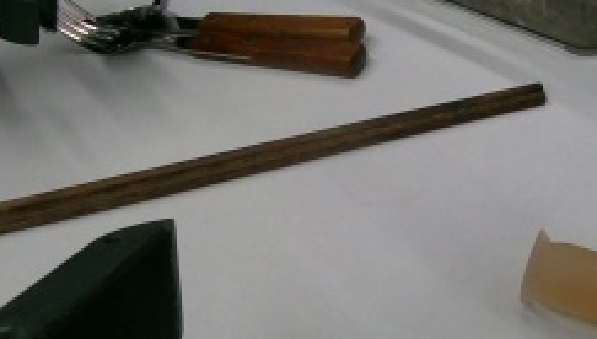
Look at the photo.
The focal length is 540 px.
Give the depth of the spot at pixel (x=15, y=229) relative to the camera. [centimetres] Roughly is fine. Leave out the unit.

23

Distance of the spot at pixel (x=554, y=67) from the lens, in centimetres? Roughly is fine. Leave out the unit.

21

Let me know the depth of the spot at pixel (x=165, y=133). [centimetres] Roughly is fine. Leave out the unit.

25

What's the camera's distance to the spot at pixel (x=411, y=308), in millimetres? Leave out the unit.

151

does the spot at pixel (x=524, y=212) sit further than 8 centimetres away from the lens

Yep.

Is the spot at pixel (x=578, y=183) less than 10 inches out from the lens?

Yep.

